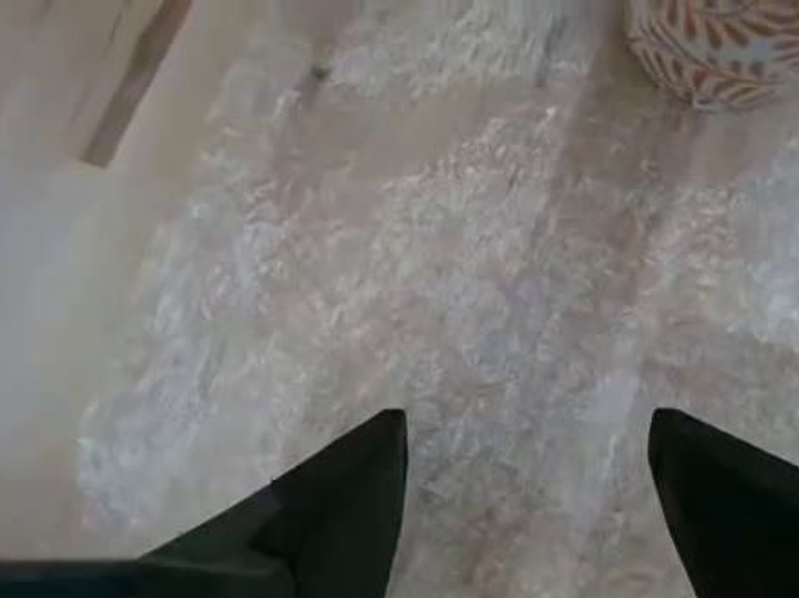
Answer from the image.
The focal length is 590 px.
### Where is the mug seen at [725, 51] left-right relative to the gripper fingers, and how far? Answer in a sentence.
Seen from the wrist camera, the mug seen at [725, 51] is offset from the fingertips by 2.1in to the right.

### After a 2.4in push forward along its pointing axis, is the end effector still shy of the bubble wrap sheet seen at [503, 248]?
yep

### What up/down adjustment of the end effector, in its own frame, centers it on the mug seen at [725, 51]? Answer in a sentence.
In the gripper's own frame, the mug seen at [725, 51]'s up/down displacement from the approach line is 2.8in up.

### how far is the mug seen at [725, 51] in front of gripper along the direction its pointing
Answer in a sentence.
To be level with the mug seen at [725, 51], the gripper must still advance 2.9in.

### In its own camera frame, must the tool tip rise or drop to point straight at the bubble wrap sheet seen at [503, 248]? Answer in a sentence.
For pointing at the bubble wrap sheet seen at [503, 248], the required shift in the wrist image is up.

